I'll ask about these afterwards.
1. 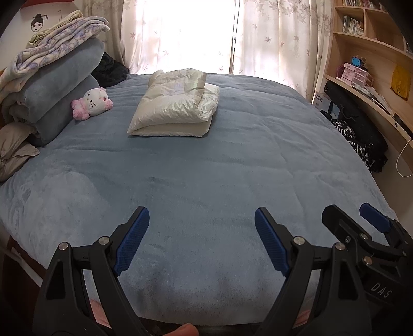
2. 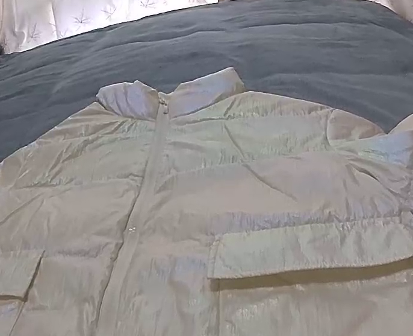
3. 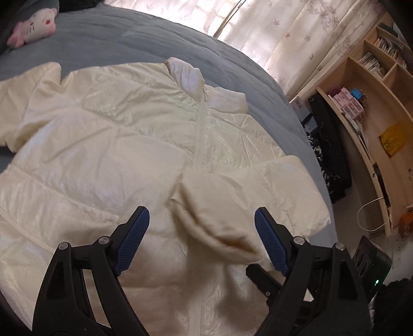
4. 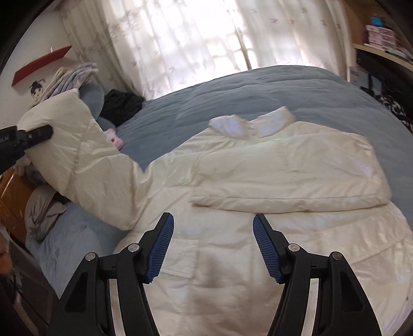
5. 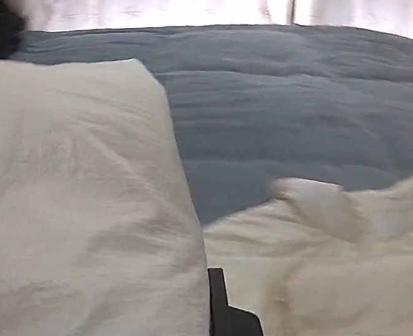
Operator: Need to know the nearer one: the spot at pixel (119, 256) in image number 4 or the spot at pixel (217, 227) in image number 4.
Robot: Should be the spot at pixel (119, 256) in image number 4.
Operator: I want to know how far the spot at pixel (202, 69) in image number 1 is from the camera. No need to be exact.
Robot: Its depth is about 1.6 m.
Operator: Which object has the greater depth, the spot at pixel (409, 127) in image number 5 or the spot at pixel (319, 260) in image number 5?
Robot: The spot at pixel (409, 127) in image number 5.
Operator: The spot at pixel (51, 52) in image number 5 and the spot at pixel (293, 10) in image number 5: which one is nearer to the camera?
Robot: The spot at pixel (51, 52) in image number 5 is closer.
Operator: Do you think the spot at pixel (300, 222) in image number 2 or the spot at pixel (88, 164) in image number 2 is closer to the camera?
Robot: The spot at pixel (300, 222) in image number 2, by the look of it.
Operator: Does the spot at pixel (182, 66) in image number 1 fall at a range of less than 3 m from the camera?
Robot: yep
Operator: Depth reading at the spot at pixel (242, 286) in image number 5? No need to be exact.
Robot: 0.5 m from the camera.
